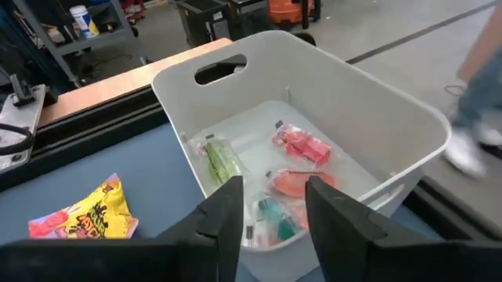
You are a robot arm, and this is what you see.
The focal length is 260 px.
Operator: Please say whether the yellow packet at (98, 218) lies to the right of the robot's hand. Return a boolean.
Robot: False
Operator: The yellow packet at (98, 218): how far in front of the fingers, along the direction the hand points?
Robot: 0.073 meters forward.
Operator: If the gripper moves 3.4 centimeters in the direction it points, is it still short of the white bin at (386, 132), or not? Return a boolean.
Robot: True
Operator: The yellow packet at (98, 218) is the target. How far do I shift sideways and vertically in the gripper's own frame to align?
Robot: Go 0.135 meters left and 0.072 meters down.
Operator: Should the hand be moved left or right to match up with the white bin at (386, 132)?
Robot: Easy: right.
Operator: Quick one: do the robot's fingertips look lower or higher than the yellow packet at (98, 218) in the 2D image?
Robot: The robot's fingertips are higher in the 2D image.
